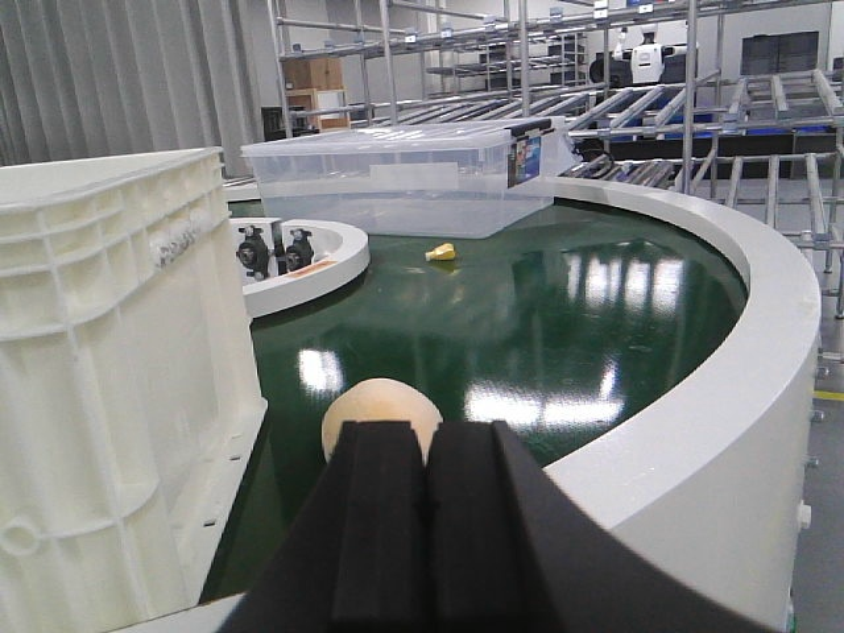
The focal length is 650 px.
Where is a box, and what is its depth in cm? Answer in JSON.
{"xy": [441, 178], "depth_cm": 123.8}
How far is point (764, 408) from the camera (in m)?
0.376
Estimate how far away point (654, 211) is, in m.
1.146
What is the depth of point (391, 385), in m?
0.444
